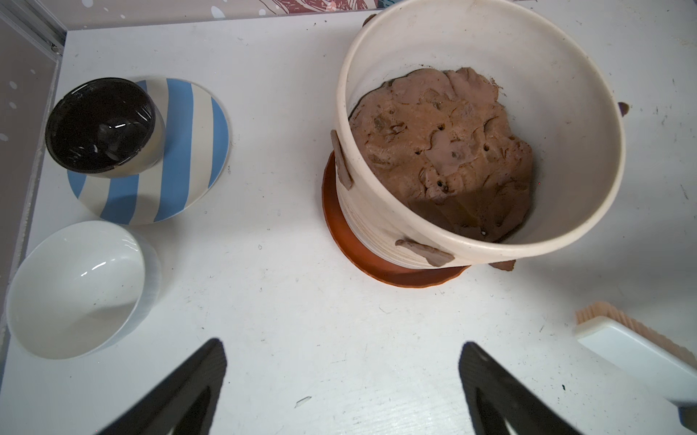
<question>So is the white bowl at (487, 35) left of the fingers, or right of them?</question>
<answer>right</answer>
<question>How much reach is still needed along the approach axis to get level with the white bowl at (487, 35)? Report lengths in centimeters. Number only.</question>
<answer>19.9</answer>
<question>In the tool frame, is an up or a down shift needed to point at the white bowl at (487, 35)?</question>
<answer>up</answer>
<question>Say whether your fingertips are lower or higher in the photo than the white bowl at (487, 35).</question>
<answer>lower</answer>
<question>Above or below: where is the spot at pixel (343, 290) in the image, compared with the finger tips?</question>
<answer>above</answer>
